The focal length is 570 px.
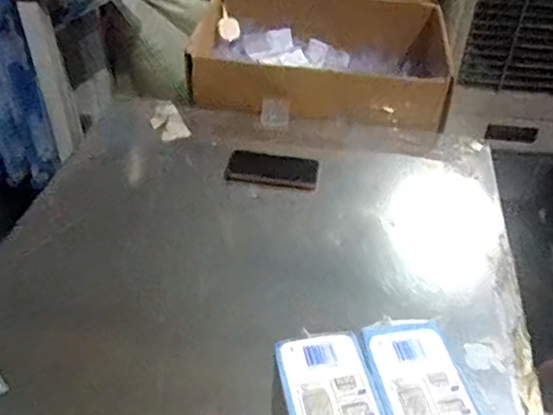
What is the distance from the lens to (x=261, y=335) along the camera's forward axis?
0.784m

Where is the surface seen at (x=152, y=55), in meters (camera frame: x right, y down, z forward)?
(-0.358, -0.437, 1.639)

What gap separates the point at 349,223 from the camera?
958 mm

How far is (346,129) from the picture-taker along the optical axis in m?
1.129

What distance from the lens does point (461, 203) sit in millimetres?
1001

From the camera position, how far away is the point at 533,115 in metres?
1.844

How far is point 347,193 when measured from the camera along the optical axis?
3.344 ft

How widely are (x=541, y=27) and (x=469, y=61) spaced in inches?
8.57

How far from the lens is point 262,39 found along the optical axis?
137.0 centimetres

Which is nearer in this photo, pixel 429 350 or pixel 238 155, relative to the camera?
pixel 429 350

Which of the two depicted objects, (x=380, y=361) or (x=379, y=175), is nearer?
(x=380, y=361)

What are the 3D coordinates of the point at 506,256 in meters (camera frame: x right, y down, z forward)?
(0.359, 0.077, 0.888)

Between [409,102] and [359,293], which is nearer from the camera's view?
[359,293]

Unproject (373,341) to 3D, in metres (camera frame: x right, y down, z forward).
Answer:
(0.099, 0.136, 0.578)

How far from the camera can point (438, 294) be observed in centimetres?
83.5

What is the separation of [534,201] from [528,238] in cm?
13.1

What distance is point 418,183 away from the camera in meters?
1.044

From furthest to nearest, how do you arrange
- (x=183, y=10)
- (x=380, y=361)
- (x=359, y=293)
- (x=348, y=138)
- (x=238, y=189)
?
(x=183, y=10) → (x=348, y=138) → (x=238, y=189) → (x=359, y=293) → (x=380, y=361)

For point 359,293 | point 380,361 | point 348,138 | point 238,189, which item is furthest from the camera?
point 348,138

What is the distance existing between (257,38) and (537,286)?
1310 mm

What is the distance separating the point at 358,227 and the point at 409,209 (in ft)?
0.355

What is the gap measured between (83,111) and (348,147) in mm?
1024

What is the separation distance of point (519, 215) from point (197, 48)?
1370mm
